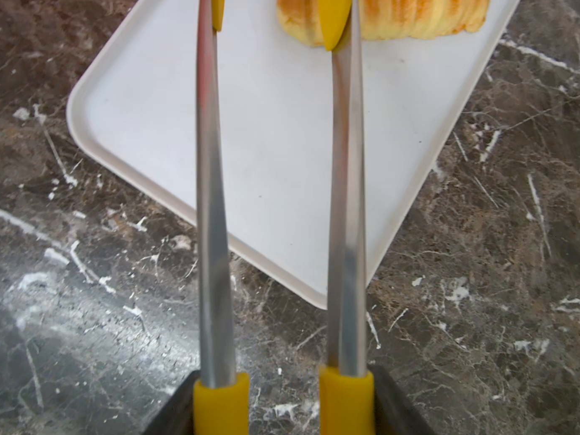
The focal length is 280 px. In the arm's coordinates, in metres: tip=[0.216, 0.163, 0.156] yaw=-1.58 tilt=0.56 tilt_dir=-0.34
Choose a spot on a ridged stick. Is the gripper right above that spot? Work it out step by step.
Ridged stick: pixel (416, 9)
Going straight down, the gripper lands at: (253, 295)
Error right in the image ≈ 0.137 m
Error up in the image ≈ 0.233 m
Image right, in the arm's axes = (cos(yaw), sin(yaw)) = (cos(-1.58), sin(-1.58)) = (-0.009, -1.000)
Image up, in the arm's axes = (-sin(yaw), cos(yaw)) = (1.000, -0.009)
Move = error right × image right + error up × image up = 0.137 × (-0.009, -1.000) + 0.233 × (1.000, -0.009) = (0.232, -0.139) m
Goal = tip + move = (0.216, 0.163) + (0.232, -0.139) = (0.448, 0.024) m
Distance to move = √(0.232² + (-0.139)²) = 0.270 m
Lined up (within 0.02 m)? 0.270 ≥ 0.02, so no
